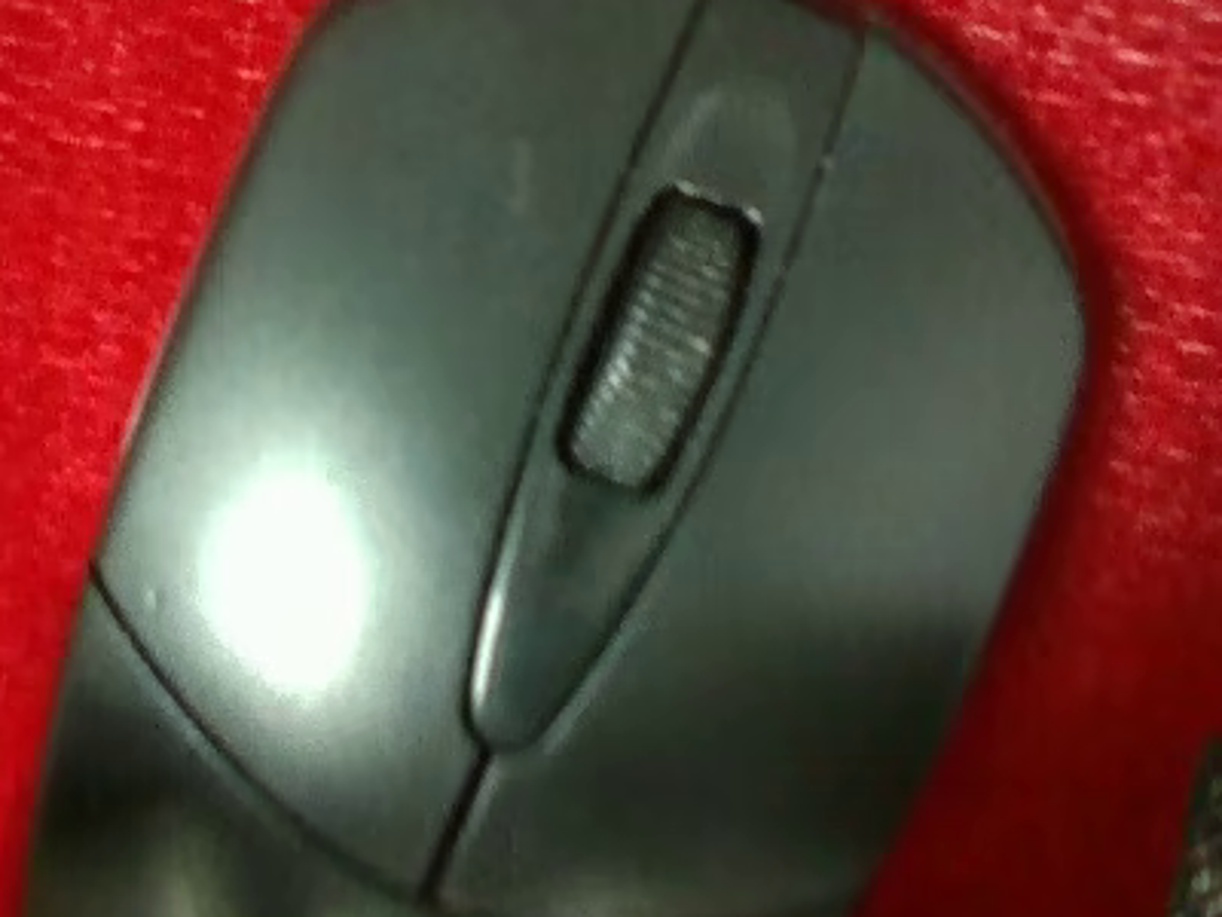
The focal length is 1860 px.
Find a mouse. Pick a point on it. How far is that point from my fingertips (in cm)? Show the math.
Where the fingertips would meet: pixel (420, 878), depth ≈ 12.0 cm
Mouse: pixel (609, 398), depth ≈ 11.5 cm
Ahead = object depth - fingertip depth = 11.5 - 12.0 = -0.5 cm
Right of the fingertips ≈ 1.2 cm
Down from the fingertips ≈ -3.1 cm
Distance = sqrt(ahead^2 + right^2 + down^2) = sqrt((-0.5)^2 + 1.2^2 + (-3.1)^2) = 3.4 cm
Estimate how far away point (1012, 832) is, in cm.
15.3
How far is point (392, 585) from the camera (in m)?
0.117
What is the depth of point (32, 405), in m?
0.149
